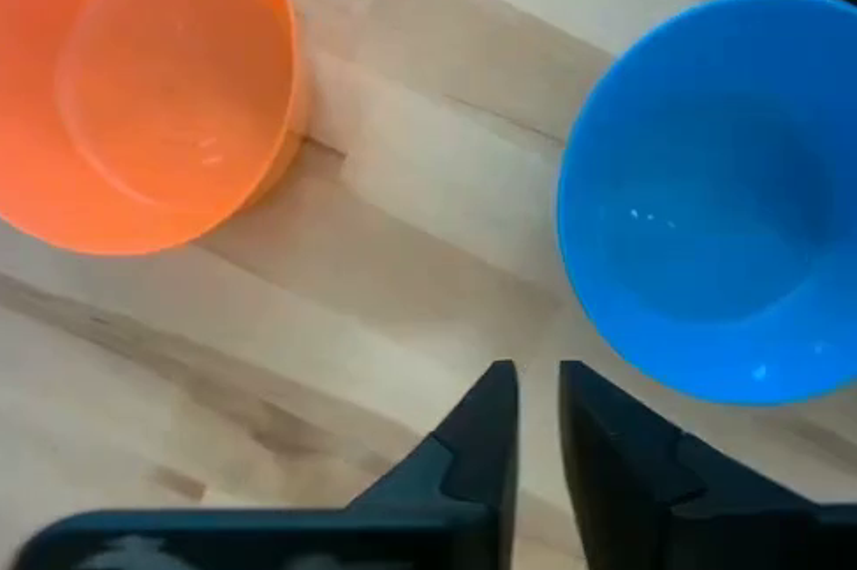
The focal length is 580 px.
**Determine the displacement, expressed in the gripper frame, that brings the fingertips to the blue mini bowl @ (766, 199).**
0.089 m right, 0.014 m up, 0.114 m forward.

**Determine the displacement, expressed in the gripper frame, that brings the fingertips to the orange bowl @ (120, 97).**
0.151 m left, 0.050 m up, 0.130 m forward.

